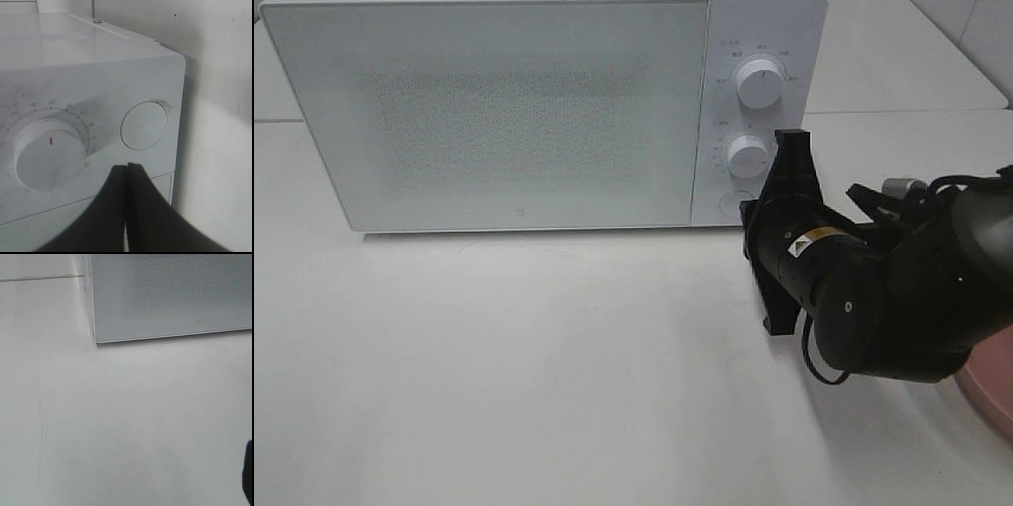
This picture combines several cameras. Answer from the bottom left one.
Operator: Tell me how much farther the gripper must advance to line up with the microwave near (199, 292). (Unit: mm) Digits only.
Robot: 398
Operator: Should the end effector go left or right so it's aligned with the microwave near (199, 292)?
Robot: right
